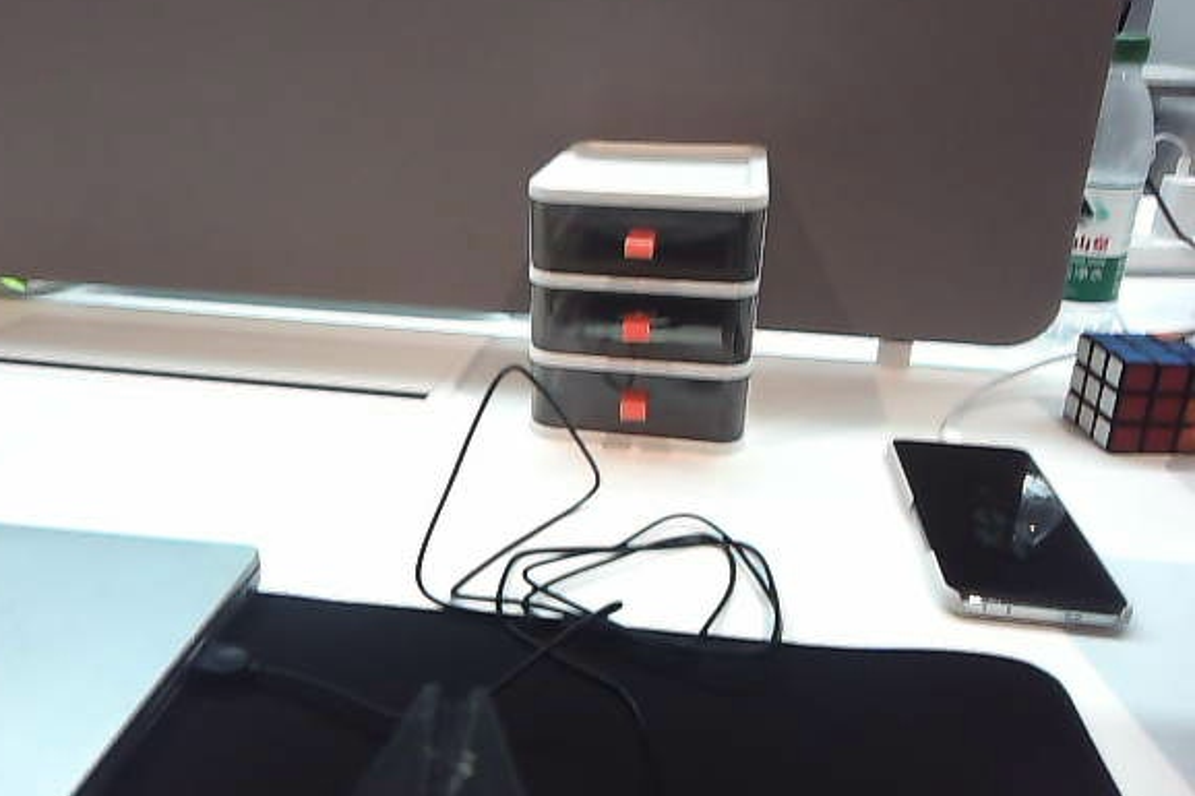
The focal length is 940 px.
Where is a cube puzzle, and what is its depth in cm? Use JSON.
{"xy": [1134, 393], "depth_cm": 55.4}
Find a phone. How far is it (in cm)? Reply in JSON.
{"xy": [1007, 524], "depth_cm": 47.2}
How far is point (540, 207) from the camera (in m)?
0.539
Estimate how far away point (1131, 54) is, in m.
0.695
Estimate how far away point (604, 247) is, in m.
0.539
